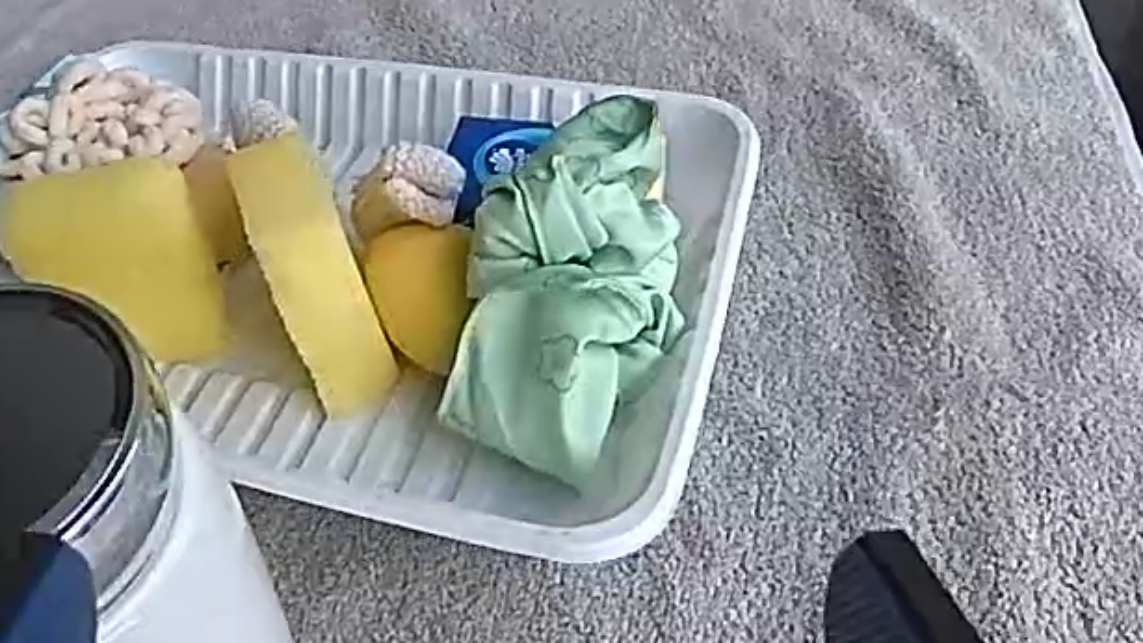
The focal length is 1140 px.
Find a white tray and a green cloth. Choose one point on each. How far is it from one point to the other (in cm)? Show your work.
White tray: at (240, 394), depth ≈ 34.6 cm
Green cloth: at (569, 328), depth ≈ 29.5 cm
Difference across the image ≈ 9.9 cm
Depth difference = 34.6 − 29.5 = 5.1 cm
Straight-line distance = √(difference across the image² + depth difference²) = √(9.9² + 5.1²) = 11.1 cm
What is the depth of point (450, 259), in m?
0.329
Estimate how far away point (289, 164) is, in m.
0.321
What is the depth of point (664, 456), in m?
0.275
